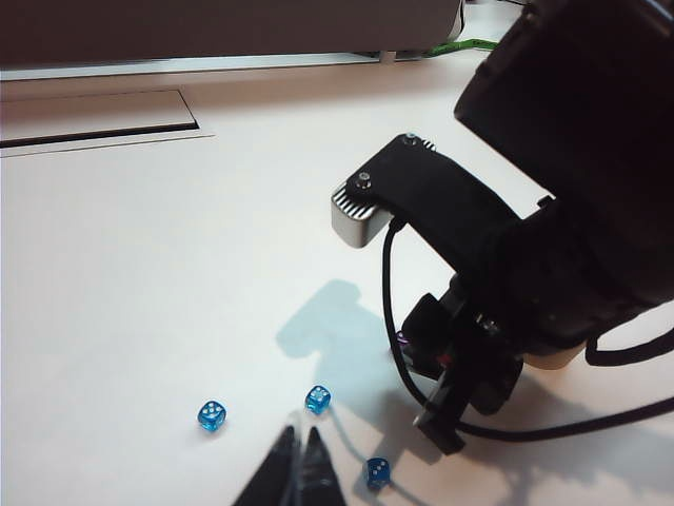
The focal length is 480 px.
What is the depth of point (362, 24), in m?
0.654
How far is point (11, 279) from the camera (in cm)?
32.7
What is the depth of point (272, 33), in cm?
60.5
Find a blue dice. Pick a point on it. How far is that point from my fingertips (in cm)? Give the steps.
Where the fingertips would meet: at (299, 446), depth ≈ 9.5 cm
Blue dice: at (317, 401), depth ≈ 28.3 cm
Forward = object depth − fingertip depth = 28.3 − 9.5 = 18.8 cm
Right of the fingertips ≈ -0.8 cm
Down from the fingertips ≈ 4.9 cm
Distance = √(forward² + right² + down²) = √(18.8² + (-0.8)² + 4.9²) = 19.4 cm
